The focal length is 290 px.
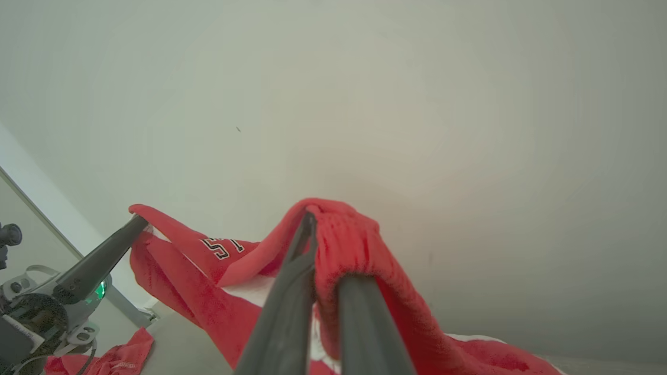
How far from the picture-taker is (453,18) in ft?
0.801

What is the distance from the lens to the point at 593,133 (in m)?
0.219

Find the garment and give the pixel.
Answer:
(347, 244)

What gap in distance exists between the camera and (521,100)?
0.233 metres

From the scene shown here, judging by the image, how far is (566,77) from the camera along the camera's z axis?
219 millimetres

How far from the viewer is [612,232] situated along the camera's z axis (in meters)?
0.236

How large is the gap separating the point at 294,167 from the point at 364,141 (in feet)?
0.334

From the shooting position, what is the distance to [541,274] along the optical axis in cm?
27.9

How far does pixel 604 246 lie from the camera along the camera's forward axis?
243 mm

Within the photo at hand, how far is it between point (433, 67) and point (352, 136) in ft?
0.328

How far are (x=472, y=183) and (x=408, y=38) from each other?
143 millimetres

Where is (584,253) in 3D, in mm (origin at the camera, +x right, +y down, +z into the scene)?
(230, 60, 253)

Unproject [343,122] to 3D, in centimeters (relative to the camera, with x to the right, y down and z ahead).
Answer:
(1.1, -6.7, 31.1)

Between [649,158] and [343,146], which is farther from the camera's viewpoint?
[343,146]

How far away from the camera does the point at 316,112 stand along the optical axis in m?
0.322

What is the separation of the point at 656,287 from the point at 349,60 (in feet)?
1.134

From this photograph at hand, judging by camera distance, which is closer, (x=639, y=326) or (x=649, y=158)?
(x=649, y=158)
